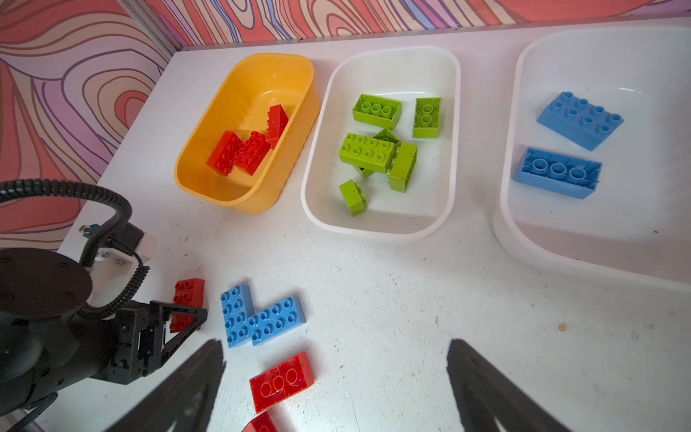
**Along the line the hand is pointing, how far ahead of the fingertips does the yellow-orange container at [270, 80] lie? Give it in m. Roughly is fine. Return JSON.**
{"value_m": 0.43}

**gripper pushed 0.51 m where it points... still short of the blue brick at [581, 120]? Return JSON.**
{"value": false}

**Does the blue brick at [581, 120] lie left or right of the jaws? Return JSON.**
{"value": "right"}

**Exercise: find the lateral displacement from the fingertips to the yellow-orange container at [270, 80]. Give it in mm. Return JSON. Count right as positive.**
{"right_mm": -106}

